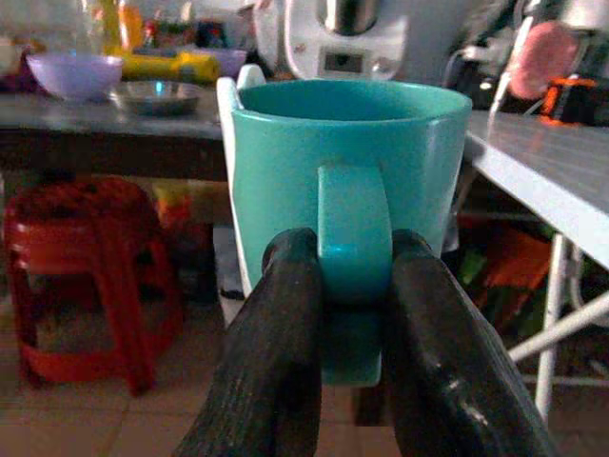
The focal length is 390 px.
> What's the distance from my viewpoint to the surface at <330, 191>, in centimeters? Tell me briefly.
Around 8.6 cm.
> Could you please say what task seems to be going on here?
Gripping and holding a cup
> Determine the distance from the spot @ <347, 38> to the surface at <229, 339>. In centimeters, please. Tell me briefly.
approx 97.7 cm
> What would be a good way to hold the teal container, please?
Grip its handle firmly, keeping it upright
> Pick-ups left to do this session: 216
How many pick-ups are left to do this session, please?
216 pick-ups
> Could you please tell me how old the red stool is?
I can't tell the stool's age from this photo.
> Guess how far the surface at <229, 339> is from the lens. In centimeters, please. Tell me briefly.
I'd estimate 6.1 cm.
> Looking at this photo, what's the depth of the surface at <40, 206>, in centimeters? Tell me briefly.
Maybe 86.0 cm.
